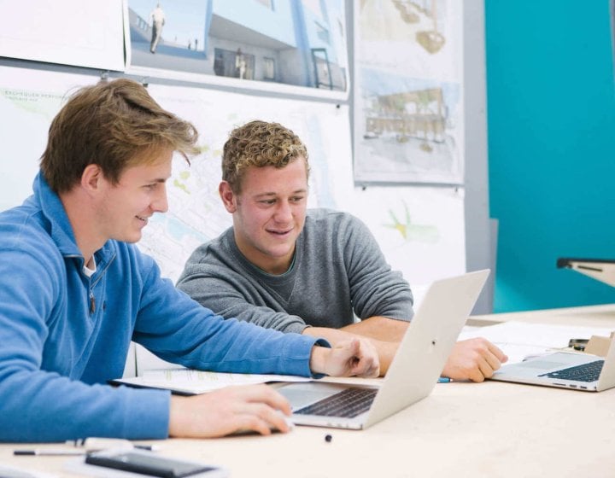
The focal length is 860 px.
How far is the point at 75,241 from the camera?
1245 millimetres

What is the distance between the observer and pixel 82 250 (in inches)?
50.1

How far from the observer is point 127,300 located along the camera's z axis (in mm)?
1410

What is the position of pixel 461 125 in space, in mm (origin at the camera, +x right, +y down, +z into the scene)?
(551, -404, 3084)

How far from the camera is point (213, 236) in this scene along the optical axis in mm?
2209

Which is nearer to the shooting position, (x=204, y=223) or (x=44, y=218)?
(x=44, y=218)

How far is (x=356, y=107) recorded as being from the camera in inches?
106

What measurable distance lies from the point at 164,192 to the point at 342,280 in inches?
29.8

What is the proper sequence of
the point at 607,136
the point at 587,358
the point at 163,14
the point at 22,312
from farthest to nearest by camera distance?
the point at 607,136 > the point at 163,14 > the point at 587,358 > the point at 22,312

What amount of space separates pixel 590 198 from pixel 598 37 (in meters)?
0.66

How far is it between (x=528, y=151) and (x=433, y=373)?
2.56 m

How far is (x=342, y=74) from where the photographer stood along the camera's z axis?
2.62 meters

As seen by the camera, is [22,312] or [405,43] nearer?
[22,312]

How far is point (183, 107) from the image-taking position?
83.4 inches

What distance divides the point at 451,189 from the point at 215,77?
115 cm

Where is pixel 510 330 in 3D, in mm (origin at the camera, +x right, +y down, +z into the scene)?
(487, 221, 2074)

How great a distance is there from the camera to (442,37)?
3.03 m

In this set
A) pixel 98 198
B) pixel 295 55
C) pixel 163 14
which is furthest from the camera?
pixel 295 55

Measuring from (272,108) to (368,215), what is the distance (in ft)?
1.74

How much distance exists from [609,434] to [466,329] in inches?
42.2

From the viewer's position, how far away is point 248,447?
3.24 ft

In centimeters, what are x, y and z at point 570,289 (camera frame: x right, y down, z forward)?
(111, 22, 366)

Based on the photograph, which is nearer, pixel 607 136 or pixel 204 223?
pixel 204 223
